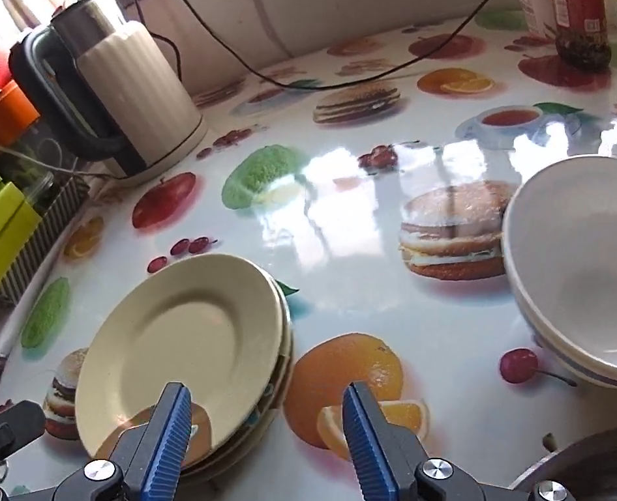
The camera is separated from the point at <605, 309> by 16.8 cm.
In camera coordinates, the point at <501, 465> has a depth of 14.3 cm.
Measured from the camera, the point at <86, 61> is 35.0 cm away.
